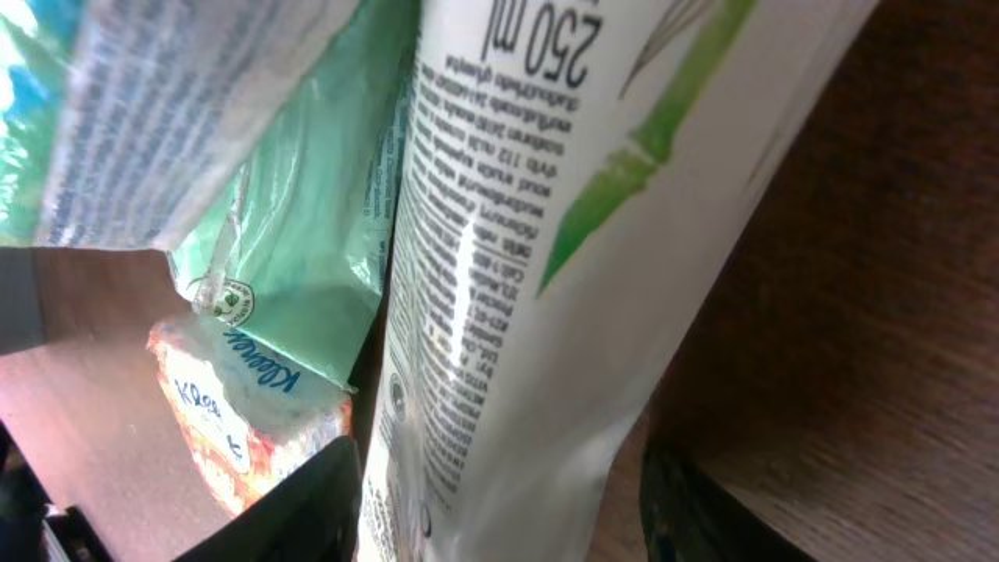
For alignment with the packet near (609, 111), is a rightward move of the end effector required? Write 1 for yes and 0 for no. 1
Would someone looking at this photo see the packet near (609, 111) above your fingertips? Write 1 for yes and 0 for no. 1
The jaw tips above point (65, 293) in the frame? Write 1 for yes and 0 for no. 0
